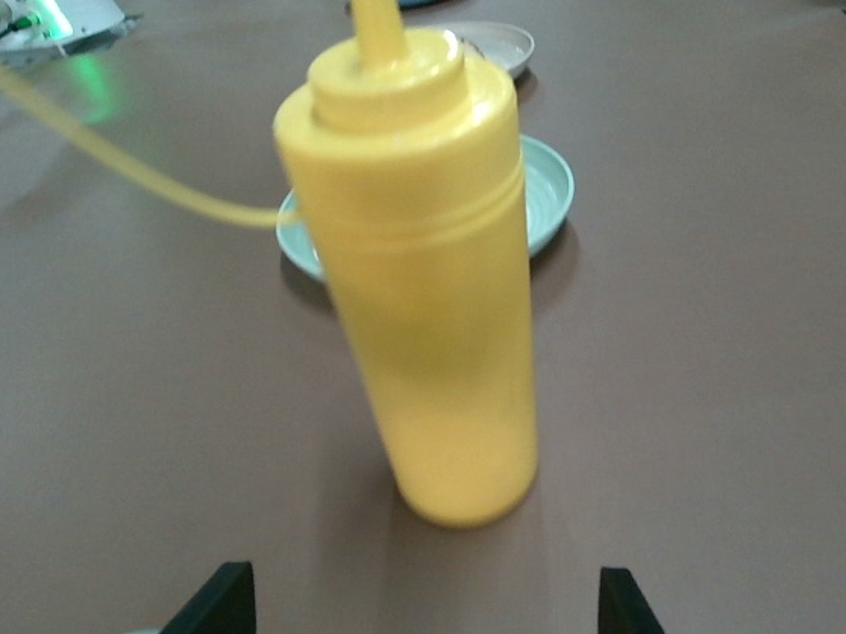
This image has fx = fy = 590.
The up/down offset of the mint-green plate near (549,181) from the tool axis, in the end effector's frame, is 15.9 cm up.
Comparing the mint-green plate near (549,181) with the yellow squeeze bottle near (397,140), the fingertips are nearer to the yellow squeeze bottle.
